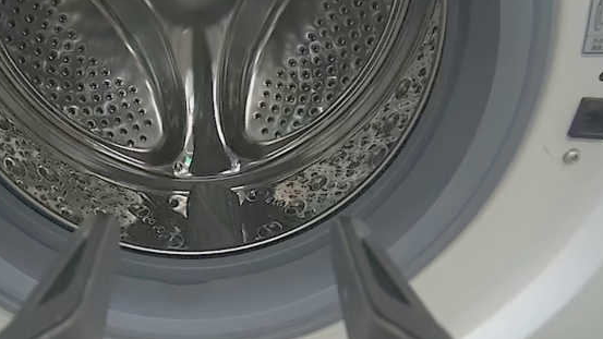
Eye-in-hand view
The depth of the point at (282, 40) is 596 millimetres.
From the viewpoint of this photo, the point at (350, 31) is 605 millimetres away.
A string stretched from the point at (562, 70) to the point at (496, 10) would measure 41 millimetres.
Looking at the point at (466, 208) and the point at (552, 35), what sits nearer the lens is the point at (552, 35).
In this image, the depth of the point at (562, 70) is roughly 250 millimetres.
The z-distance from the camera to the point at (557, 212) is 286 millimetres.
